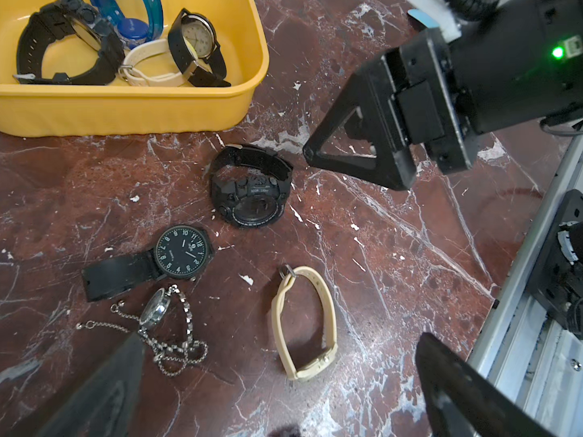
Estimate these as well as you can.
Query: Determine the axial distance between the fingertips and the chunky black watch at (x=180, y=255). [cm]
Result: About 10.4 cm, forward only.
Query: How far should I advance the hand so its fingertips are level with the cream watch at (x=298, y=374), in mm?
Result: Around 49 mm forward.
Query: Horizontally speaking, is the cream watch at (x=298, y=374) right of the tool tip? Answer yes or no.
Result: yes
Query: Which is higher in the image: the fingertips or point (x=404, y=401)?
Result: In the image, the fingertips appear higher than point (x=404, y=401).
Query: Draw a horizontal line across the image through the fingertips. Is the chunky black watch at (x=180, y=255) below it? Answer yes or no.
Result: No.
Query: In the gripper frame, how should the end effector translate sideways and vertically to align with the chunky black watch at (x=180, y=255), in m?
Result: Go 0.078 m to the left and 0.045 m down.
